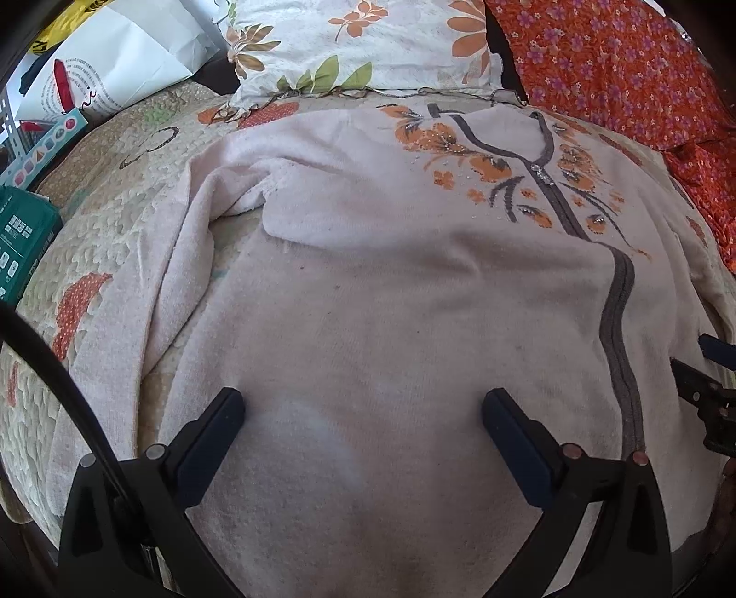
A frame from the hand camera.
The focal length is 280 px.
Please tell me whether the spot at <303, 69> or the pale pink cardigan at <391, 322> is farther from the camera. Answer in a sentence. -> Comparing how far the spot at <303, 69> and the pale pink cardigan at <391, 322> are from the camera, the farther is the spot at <303, 69>.
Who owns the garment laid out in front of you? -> I can't tell from the photo who owns it.
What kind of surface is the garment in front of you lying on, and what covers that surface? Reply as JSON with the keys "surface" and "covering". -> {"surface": "what looks like a bed", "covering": "a light quilted cover with a pattern"}
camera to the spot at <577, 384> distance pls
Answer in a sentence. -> The spot at <577, 384> appears at a camera distance of 9.9 centimeters.
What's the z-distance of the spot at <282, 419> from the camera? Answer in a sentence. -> The spot at <282, 419> is at a depth of 10.6 centimeters.
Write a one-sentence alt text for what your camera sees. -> A pale pink long-sleeved garment with orange floral decoration and dark trim lies spread out beneath dark gripper jaws, with floral pillows behind it.
